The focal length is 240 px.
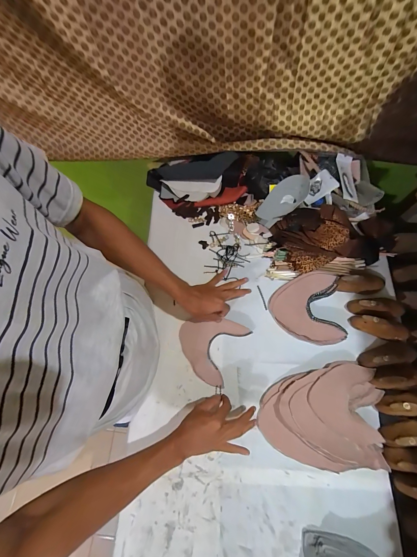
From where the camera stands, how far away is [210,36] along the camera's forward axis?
1.810ft

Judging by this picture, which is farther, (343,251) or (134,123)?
(134,123)

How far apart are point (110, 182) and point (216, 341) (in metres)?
0.802

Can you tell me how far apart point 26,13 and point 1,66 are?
200 mm

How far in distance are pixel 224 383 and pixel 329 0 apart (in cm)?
83.2

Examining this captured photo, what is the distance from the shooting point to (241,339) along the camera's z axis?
0.627 metres

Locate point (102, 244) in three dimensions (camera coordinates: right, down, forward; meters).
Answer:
(-0.194, -0.063, 0.441)

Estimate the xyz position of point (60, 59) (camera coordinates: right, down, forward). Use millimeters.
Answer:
(-385, -567, 626)

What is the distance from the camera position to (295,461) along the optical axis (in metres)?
0.533

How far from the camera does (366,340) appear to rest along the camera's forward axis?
2.033 ft

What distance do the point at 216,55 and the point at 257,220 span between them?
0.411m

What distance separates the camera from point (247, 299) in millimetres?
666

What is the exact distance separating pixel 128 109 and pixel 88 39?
18.7 centimetres

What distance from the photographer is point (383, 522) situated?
0.487m

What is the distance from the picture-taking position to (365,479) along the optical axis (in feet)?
1.677

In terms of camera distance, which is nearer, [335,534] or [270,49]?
[335,534]

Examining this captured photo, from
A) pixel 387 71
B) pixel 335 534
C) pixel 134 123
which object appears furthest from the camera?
pixel 134 123

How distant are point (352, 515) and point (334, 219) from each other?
2.180ft

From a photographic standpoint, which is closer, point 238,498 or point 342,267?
point 238,498

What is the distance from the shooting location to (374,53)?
547 mm

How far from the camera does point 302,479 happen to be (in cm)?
52.3

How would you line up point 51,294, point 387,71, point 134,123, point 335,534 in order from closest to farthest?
point 51,294 → point 335,534 → point 387,71 → point 134,123

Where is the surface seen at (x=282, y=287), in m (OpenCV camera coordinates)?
(0.200, 0.026, 0.657)
